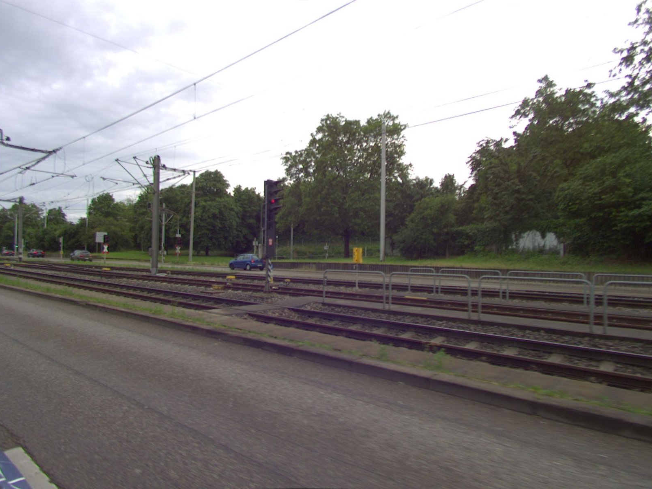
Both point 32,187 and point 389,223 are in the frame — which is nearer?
point 32,187

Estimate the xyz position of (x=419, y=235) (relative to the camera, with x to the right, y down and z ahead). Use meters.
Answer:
(7.08, -0.66, 31.49)

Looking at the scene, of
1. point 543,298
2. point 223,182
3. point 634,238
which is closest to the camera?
point 543,298

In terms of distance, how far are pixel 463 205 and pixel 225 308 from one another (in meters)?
35.5

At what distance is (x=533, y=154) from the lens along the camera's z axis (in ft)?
95.0

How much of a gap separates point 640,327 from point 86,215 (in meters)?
84.6

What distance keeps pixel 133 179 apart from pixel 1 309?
1784cm

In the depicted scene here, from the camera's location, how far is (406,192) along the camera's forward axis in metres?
38.5

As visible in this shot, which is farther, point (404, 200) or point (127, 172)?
point (404, 200)

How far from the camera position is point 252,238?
77.8 meters

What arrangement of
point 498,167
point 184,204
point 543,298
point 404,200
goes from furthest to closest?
point 184,204 > point 404,200 > point 498,167 > point 543,298

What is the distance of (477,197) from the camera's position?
1616 inches

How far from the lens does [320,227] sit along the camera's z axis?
150 ft

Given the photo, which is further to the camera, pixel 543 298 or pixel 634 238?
pixel 634 238

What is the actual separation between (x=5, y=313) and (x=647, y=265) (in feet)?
87.0

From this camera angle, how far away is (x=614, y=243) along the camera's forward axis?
71.7ft

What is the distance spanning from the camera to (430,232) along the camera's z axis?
31318 millimetres

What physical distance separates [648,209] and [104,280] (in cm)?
2846

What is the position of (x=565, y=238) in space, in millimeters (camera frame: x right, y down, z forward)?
(14628, -379, 25649)

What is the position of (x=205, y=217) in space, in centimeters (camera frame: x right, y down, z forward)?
(-2004, -427, 6635)

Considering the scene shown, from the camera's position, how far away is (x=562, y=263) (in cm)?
2386

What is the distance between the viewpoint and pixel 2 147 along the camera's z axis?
20.8 m

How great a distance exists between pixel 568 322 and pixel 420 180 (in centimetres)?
3230
